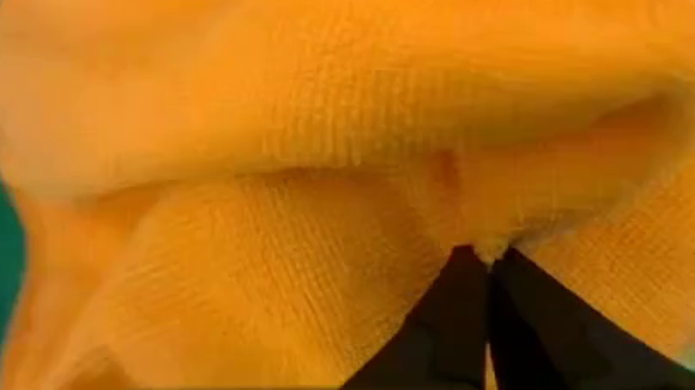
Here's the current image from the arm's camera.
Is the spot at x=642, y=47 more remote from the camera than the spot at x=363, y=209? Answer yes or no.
no
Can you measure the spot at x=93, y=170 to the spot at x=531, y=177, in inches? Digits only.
3.2
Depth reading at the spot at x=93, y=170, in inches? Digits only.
4.3
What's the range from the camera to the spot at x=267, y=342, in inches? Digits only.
4.2
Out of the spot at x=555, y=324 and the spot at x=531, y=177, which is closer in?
spot at x=555, y=324
